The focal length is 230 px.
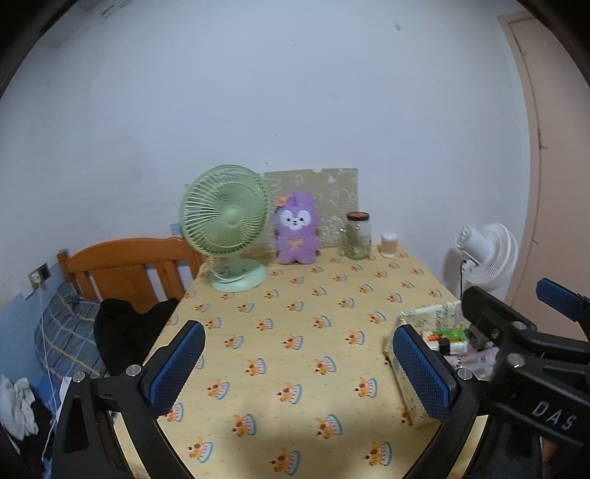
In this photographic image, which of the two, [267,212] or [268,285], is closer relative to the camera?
[267,212]

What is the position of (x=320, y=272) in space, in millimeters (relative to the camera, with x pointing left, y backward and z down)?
(-65, -648, 43)

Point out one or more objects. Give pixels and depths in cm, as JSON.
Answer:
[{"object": "plush toy", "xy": [296, 230], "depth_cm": 67.5}, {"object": "wooden bed", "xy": [125, 269], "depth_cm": 76.7}, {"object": "cloth-covered table", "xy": [295, 331], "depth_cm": 43.3}]

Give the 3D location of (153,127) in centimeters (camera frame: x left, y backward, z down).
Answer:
(51.0, -58.9, -46.3)

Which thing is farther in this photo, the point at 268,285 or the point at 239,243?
the point at 268,285

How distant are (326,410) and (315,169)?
666mm

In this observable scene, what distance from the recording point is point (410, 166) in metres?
0.70

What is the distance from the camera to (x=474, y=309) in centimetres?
9.0

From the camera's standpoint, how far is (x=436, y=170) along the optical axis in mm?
708

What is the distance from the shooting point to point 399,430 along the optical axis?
0.710 ft

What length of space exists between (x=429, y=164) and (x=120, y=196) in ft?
3.92

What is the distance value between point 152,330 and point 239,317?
0.54m

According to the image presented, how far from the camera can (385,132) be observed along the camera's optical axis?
2.144 ft

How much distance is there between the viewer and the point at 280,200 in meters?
0.71

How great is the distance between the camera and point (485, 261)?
0.65 m

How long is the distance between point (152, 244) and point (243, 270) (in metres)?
0.41

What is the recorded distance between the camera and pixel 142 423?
0.04 meters

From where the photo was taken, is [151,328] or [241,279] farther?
[151,328]
